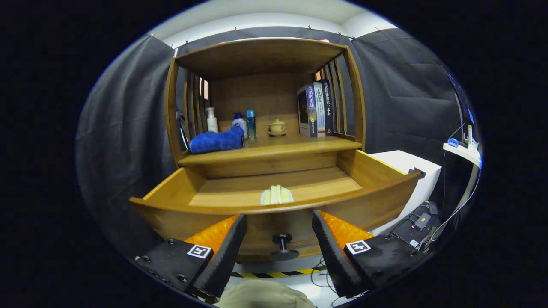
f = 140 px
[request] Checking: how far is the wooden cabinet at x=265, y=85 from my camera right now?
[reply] approximately 24.2 inches
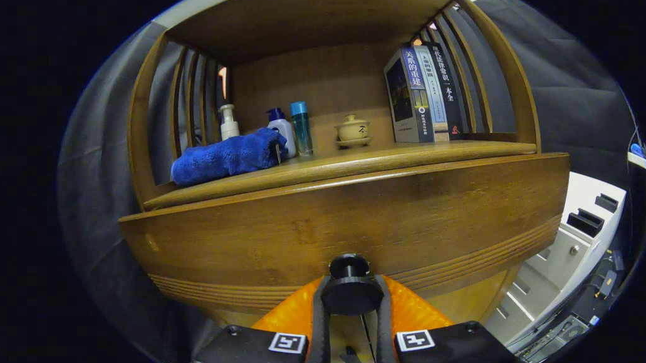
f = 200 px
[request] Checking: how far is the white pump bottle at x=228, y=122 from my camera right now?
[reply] approximately 18.2 inches
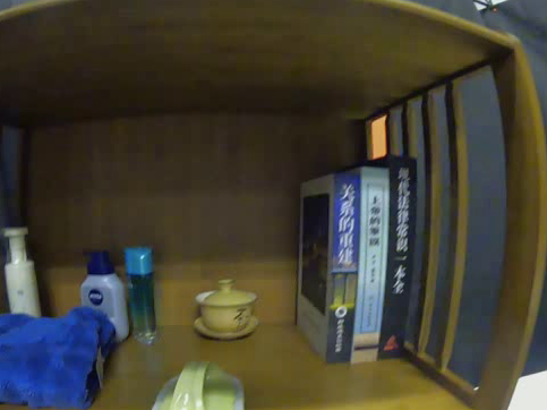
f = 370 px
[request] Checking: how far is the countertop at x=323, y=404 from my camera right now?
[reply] approximately 11.1 inches
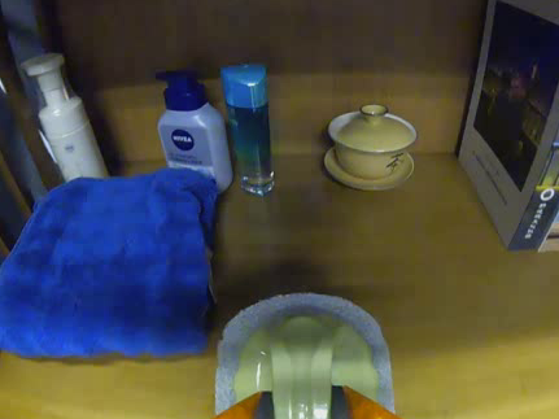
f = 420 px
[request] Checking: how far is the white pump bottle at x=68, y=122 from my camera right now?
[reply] approximately 14.4 inches
